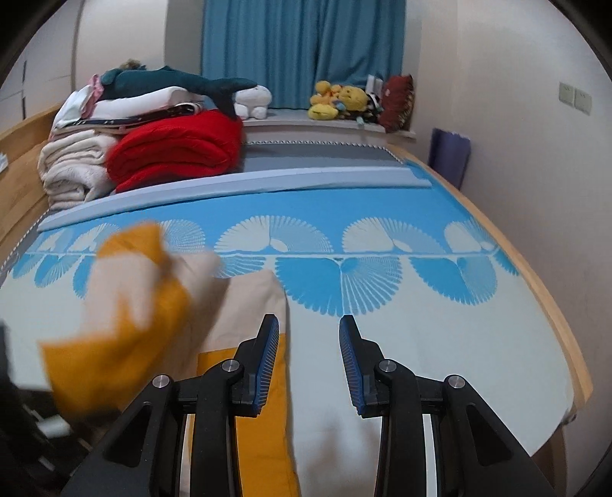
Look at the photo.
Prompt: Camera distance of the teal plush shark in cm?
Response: 67.5 cm

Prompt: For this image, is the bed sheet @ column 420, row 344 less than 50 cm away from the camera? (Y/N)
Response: Y

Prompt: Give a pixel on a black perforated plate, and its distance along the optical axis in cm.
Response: not in frame

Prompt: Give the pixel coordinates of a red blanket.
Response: column 176, row 148

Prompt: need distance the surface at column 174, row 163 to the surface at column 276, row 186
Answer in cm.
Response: 41.7 cm

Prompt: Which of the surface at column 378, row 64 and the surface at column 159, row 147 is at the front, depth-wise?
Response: the surface at column 159, row 147

